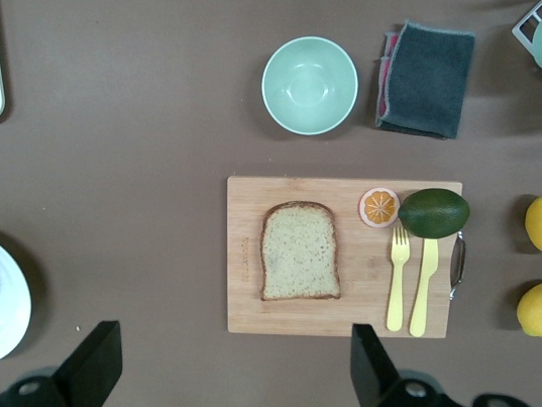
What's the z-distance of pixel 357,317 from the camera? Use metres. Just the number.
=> 0.589
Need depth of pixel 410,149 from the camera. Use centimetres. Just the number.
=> 55.1
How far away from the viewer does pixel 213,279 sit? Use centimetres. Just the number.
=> 59.6
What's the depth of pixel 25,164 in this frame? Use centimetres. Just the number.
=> 56.8
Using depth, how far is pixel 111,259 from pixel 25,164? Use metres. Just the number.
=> 0.189
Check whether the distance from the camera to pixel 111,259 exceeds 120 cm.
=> no
